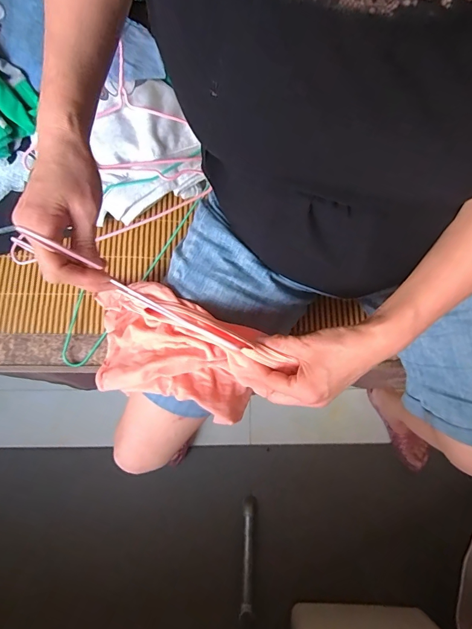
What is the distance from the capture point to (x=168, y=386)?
1.392 feet

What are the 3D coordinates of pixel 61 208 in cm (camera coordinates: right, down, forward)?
(-13.4, -8.2, 27.8)

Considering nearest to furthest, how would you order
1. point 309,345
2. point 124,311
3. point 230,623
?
1. point 309,345
2. point 124,311
3. point 230,623

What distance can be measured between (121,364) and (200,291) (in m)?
0.138

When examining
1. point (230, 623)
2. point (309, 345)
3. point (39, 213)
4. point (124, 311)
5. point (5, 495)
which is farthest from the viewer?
point (5, 495)

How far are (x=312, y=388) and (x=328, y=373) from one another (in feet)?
0.064

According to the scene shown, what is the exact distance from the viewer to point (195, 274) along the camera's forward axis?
0.442 meters

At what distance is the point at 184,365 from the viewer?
1.379ft

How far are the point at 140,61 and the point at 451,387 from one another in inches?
24.41

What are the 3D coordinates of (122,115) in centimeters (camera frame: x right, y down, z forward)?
(-15.4, -27.1, 49.2)

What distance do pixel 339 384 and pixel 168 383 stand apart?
7.89 inches

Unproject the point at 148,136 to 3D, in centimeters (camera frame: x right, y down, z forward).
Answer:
(-12.2, -24.8, 50.3)

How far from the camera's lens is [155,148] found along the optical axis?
49.8 cm

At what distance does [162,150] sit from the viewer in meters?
0.509

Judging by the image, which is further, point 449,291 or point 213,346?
point 213,346

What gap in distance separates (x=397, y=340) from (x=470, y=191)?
12.4cm

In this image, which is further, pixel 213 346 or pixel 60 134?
pixel 213 346

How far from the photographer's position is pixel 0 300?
1.708ft

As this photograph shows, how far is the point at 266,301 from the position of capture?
442 millimetres

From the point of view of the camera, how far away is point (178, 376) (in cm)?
42.5

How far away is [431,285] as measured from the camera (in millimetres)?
299

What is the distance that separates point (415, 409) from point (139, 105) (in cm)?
60.1

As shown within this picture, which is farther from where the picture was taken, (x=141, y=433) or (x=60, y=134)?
(x=141, y=433)
